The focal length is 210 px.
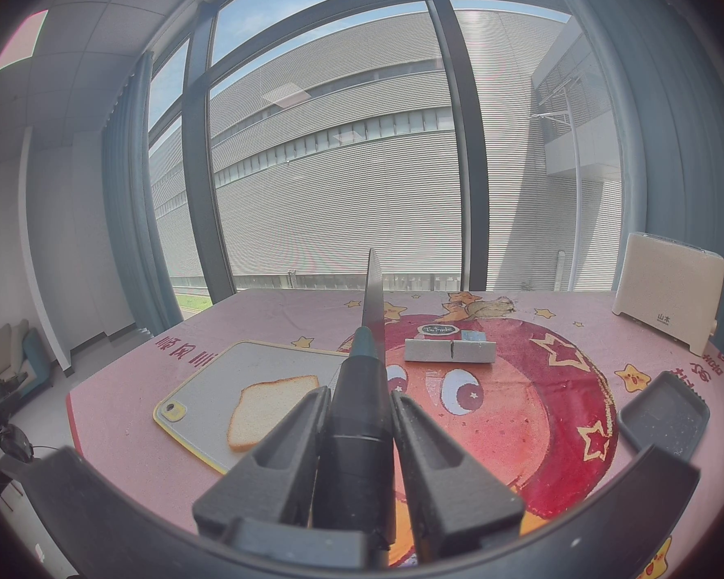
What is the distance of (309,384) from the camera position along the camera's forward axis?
0.227 m

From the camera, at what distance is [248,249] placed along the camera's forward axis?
1.198m

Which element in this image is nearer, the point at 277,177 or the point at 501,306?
the point at 501,306

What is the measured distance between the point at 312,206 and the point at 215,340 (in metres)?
0.785

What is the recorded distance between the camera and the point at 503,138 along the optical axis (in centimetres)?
57.2

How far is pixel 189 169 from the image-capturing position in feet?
3.088

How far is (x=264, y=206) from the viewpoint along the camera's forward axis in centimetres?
105.3

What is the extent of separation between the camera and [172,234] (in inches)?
55.46

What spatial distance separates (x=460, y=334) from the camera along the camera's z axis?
1.023ft

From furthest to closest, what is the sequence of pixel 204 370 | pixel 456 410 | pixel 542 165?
pixel 542 165, pixel 204 370, pixel 456 410

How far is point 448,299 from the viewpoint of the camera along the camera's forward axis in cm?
44.0

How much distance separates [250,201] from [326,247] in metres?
0.554

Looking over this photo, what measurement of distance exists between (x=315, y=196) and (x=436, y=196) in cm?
54.3

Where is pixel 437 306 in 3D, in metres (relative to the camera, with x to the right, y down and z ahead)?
(0.151, 0.035, 0.415)

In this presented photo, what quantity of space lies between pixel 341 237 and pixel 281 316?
616 mm

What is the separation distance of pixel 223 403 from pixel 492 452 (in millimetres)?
287

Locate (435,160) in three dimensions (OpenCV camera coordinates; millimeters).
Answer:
(286, -503, 721)

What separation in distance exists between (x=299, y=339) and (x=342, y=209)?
28.60 inches

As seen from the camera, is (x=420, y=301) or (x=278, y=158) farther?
(x=278, y=158)

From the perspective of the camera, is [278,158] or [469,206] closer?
[469,206]

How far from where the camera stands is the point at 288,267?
1.124m

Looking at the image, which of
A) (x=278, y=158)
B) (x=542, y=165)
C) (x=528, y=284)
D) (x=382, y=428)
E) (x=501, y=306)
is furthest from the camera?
(x=278, y=158)

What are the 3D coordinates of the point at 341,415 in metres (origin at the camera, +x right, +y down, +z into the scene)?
(-0.007, 0.043, 0.066)
